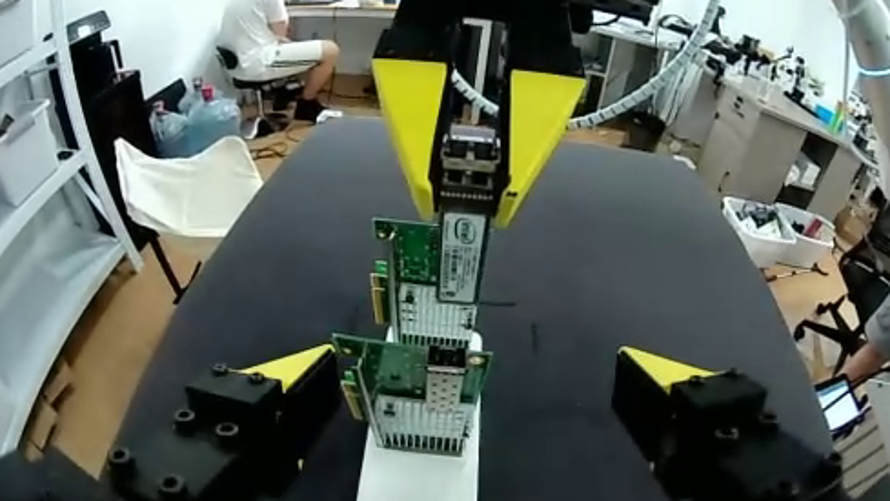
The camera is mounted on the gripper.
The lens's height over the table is 283 mm.
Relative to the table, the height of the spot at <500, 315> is 0 mm.
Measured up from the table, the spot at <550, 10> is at 265 mm.
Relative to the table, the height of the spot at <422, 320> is 74 mm.
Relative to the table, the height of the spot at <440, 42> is 249 mm.
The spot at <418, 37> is 250 mm above the table.
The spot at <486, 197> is 214 mm above the table.
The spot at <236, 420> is 210 mm above the table.
